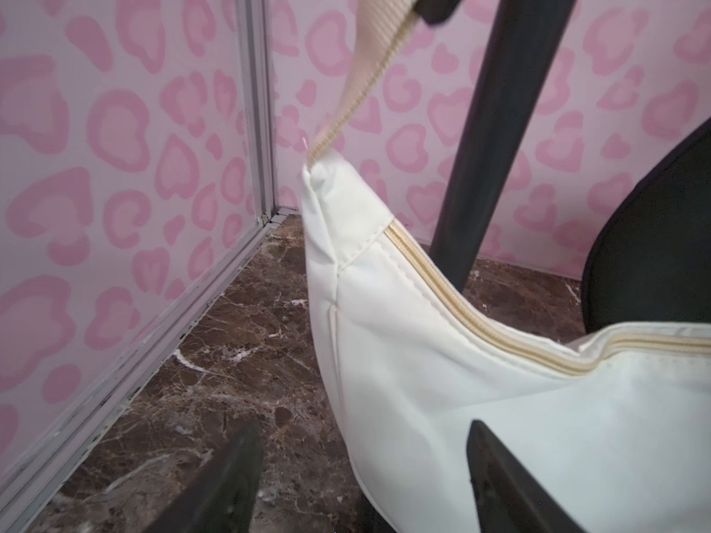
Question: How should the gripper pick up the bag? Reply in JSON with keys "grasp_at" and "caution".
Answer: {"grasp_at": "the strap near the top corner", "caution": "lift gently, since the bag is soft and may swing or snag on the nearby dark pole"}

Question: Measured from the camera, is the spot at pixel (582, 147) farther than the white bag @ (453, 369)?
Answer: Yes.

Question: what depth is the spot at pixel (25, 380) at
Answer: Approx. 26.2 cm.

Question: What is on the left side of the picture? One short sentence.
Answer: It is a pink panel with a heart pattern.

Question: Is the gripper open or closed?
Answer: It is open.

